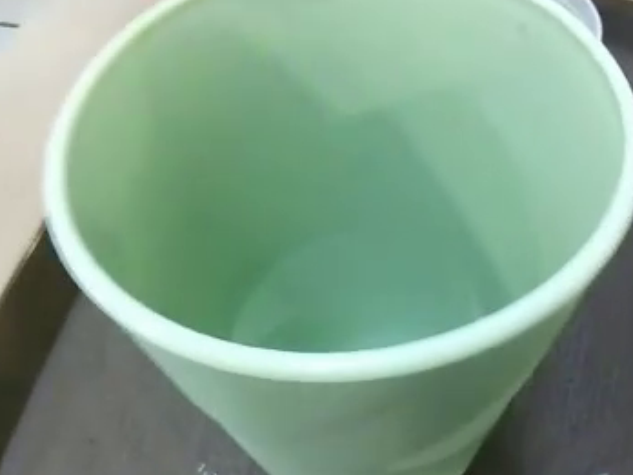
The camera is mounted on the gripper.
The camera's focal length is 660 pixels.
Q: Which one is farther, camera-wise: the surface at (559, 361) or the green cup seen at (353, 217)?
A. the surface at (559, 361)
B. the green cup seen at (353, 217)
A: A
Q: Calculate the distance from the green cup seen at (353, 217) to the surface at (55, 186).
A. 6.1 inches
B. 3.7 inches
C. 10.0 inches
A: B
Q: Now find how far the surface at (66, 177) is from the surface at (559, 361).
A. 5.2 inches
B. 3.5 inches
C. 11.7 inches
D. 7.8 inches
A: D
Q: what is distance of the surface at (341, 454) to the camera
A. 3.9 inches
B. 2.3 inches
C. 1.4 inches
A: A
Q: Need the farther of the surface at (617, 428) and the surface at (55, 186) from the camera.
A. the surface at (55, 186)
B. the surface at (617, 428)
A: B
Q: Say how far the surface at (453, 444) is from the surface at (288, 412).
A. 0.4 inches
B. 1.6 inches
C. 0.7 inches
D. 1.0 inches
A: B
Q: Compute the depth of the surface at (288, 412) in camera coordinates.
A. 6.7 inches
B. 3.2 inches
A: B
